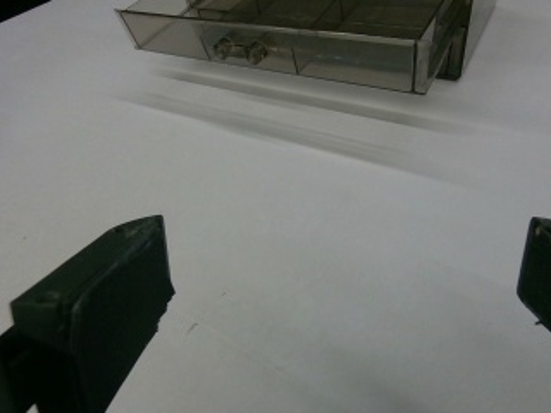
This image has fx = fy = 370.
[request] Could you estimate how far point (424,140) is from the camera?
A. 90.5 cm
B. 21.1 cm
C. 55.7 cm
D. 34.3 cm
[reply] B
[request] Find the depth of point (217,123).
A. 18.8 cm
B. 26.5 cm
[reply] B
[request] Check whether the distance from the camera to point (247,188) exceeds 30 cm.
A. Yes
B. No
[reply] B
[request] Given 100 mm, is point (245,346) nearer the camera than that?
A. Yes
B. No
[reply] B
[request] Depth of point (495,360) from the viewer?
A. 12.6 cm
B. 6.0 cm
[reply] A
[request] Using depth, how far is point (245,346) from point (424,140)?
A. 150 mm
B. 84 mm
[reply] A
